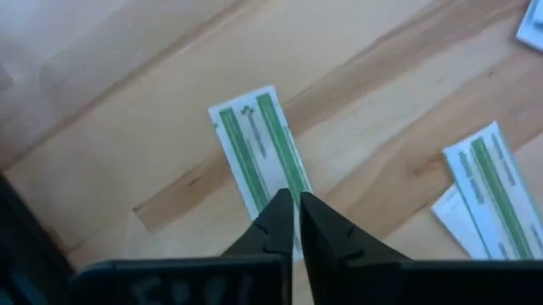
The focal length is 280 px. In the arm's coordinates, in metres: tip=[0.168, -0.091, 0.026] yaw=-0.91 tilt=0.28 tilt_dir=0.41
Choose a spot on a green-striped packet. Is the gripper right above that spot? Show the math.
Green-striped packet: at (259, 146)
Going straight down, the gripper lands at: (289, 187)
Error right in the picture: about -0.015 m
Error up in the picture: about 0.021 m
Picture right, in the arm's axes = (cos(yaw), sin(yaw)) = (cos(-0.91), sin(-0.91)) = (0.614, -0.790)
Picture up, in the arm's axes = (-sin(yaw), cos(yaw)) = (0.790, 0.614)
Move = error right * picture right + error up * picture up = -0.015 * (0.614, -0.790) + 0.021 * (0.790, 0.614) = (0.007, 0.025) m
New position = tip + move = (0.168, -0.091) + (0.007, 0.025) = (0.175, -0.066) m
Distance to move = sqrt(0.007^2 + 0.025^2) = 0.026 m
Lined up (within 0.02 m)? 0.026 >= 0.02, so no
